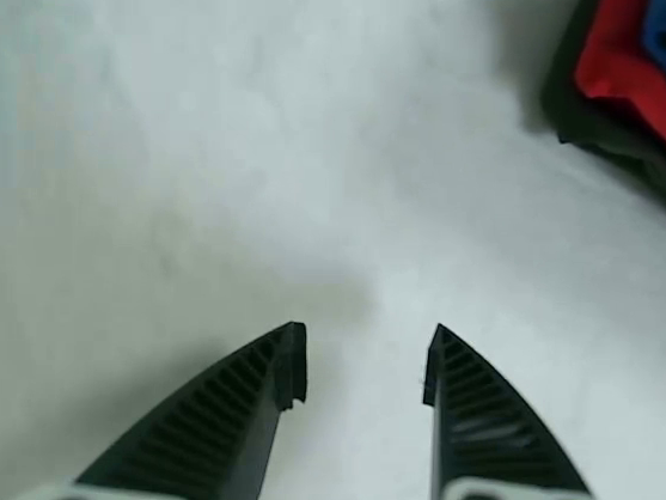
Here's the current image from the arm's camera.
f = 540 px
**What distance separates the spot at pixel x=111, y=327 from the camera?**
Around 13.1 cm

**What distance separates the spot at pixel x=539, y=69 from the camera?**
Around 16.5 cm

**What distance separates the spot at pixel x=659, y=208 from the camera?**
Around 16.7 cm

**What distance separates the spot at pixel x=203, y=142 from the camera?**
Around 14.2 cm

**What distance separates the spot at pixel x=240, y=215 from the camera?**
Around 14.1 cm

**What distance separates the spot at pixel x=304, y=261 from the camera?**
Around 14.3 cm

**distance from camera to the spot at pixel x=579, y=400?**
Around 15.3 cm

